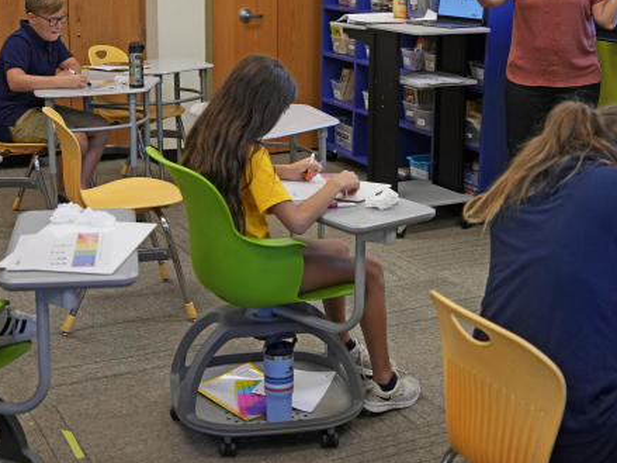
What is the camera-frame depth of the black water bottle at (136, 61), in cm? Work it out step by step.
Opposite edges: (135, 40), (137, 87)
Physical span across the view ~ 24.1 cm
Span in the image = sqrt((137 - 135)**2 + (87 - 40)**2) = 47 px
Focal length ~ 1040 px
Distance from the camera = focal length * physical span / span in the image = 1040 * 24.1 / 47 = 533.3 cm
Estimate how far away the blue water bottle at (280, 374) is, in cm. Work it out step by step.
Opposite edges: (278, 336), (277, 423)
Physical span across the view ~ 26.7 cm
Span in the image = sqrt((278 - 277)**2 + (423 - 336)**2) = 87 px
Distance from the camera = focal length * physical span / span in the image = 1040 * 26.7 / 87 = 319.2 cm
